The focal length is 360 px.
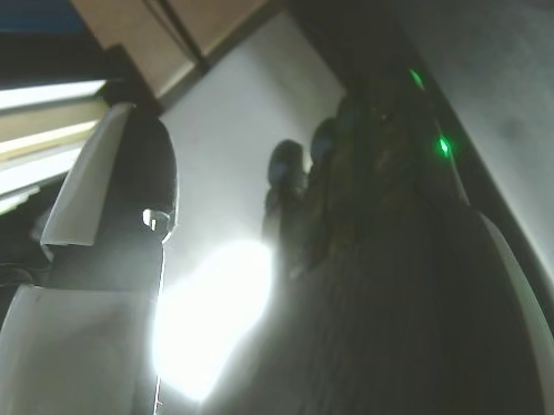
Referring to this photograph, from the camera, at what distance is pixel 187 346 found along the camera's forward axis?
57.9 cm

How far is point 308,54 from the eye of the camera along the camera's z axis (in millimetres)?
454

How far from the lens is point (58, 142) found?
31.7 cm

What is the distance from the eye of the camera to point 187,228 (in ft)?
1.606

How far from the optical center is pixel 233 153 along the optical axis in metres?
0.434

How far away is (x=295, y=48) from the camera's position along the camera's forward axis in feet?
1.467

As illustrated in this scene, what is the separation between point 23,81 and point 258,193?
248 mm

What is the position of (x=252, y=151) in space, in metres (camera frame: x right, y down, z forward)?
(-0.028, -0.065, 0.425)

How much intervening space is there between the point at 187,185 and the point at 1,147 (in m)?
0.221

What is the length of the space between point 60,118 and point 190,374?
45.9 cm

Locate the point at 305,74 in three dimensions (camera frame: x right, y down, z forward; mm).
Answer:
(35, -160, 443)

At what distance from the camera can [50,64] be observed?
27.2cm

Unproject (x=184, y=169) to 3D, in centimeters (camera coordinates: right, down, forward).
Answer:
(-11.4, -4.7, 46.0)

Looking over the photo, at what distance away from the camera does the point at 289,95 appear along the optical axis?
423mm

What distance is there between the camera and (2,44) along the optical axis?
24.8 cm

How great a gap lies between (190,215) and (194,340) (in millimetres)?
214
